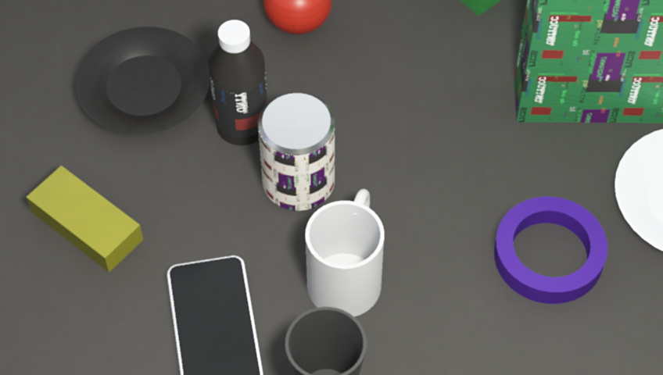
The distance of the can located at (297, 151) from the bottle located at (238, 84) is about 0.1 meters.
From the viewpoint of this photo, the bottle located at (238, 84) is 1.4 meters away.
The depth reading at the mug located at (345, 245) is 1.4 meters.
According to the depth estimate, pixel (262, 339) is 1.4 meters from the camera.
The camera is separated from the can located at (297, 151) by 1.4 meters.
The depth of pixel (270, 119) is 1.4 meters.
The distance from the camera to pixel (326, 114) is 1.4 meters.
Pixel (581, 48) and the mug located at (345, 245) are 0.3 meters apart.
